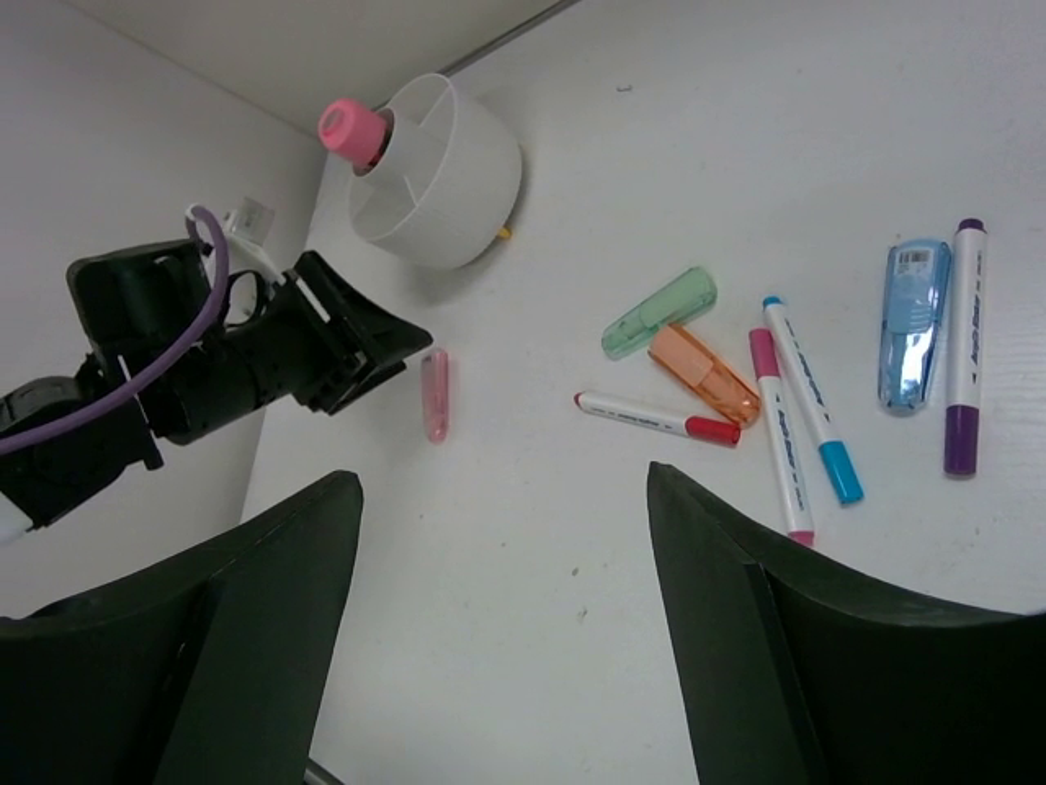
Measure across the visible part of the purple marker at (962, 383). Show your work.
True span ≈ 12.3 cm
Endpoints: (958, 475), (971, 220)
Apparent span = √((971 − 958)² + (475 − 220)²) = 255 px
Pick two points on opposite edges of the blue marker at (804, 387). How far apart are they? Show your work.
True span ≈ 12.3 cm
Endpoints: (767, 298), (853, 501)
Apparent span = √((853 − 767)² + (501 − 298)²) = 220 px
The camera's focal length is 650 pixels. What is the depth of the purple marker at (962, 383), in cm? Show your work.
Depth = focal length × true span / apparent span = 650 × 12.3 / 255 = 31.4 cm
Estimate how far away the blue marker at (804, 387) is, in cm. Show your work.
Depth = focal length × true span / apparent span = 650 × 12.3 / 220 = 36.3 cm
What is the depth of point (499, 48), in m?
0.651
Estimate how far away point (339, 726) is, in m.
0.555
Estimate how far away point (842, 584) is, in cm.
7.8
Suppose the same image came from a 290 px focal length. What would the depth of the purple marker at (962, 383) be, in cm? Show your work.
Depth = focal length × true span / apparent span = 290 × 12.3 / 255 = 14.0 cm
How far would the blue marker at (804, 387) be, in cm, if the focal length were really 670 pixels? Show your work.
Depth = focal length × true span / apparent span = 670 × 12.3 / 220 = 37.5 cm
